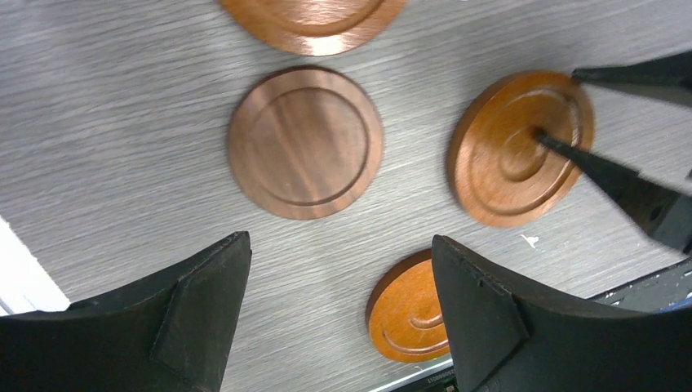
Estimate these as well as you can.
Width-wise, the mid coaster at pixel column 510, row 179 comes in at 0.106 meters.
In camera coordinates, the mid coaster at pixel column 510, row 179 has a depth of 0.246 meters.
